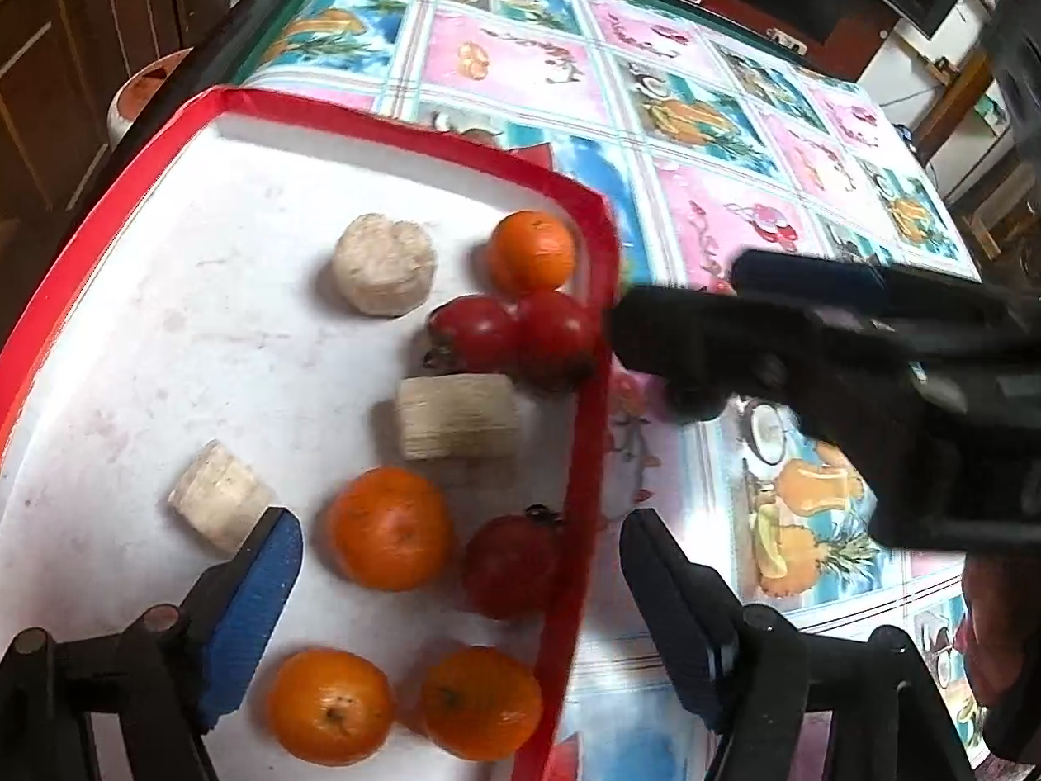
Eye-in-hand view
Q1. Planning a pinch grasp: is the tomato narrower than the 5 cm finger gap? Write 1 for yes and 0 for no.
A1. 1

Q2. Distance of the tomato at pixel (510, 564) relative to the bright picture cloth at pixel (715, 93) (cm)? A rough figure will do. Digits only.
A2. 43

